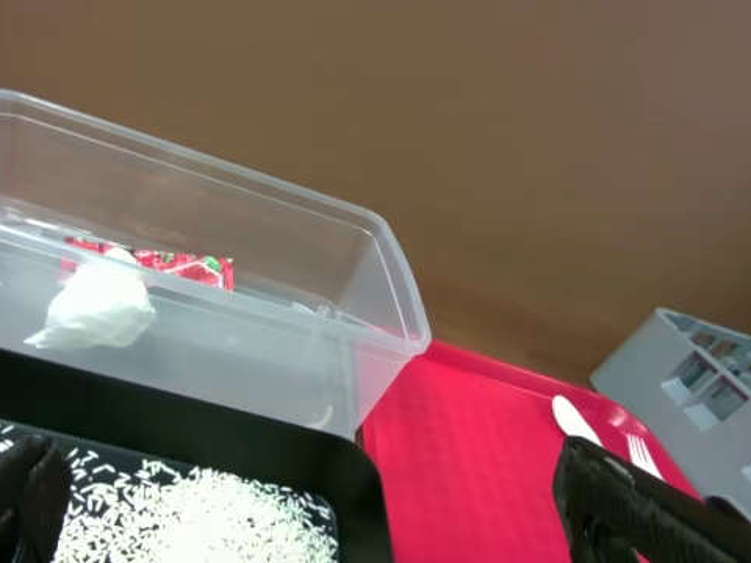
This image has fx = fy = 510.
How much reach is still needed along the approach axis to get level with the red tray at (462, 435)?
[A] 0.500 m
[B] 0.047 m
[C] 0.103 m
[D] 0.227 m
D
Which way, and how far, should the hand shift sideways to be centered on the red snack wrapper at (219, 271)?
[A] 0.078 m left
[B] 0.078 m right
A
Could you estimate how far the white tissue at (100, 311) is from the fingertips of the gripper?
[A] 0.194 m
[B] 0.124 m
A
What's the lateral misalignment of the red tray at (462, 435) relative to the jaws?
[A] 0.115 m right
[B] 0.115 m left
A
